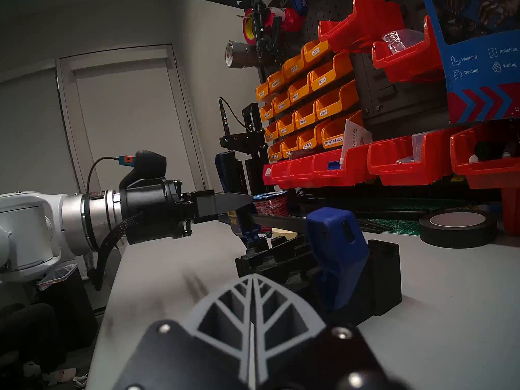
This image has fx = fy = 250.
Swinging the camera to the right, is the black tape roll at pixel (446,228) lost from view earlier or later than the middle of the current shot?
later

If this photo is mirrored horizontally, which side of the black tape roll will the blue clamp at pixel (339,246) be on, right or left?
right

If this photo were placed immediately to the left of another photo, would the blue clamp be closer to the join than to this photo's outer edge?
yes

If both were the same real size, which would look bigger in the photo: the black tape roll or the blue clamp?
the blue clamp

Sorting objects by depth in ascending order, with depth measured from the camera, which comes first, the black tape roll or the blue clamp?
the blue clamp

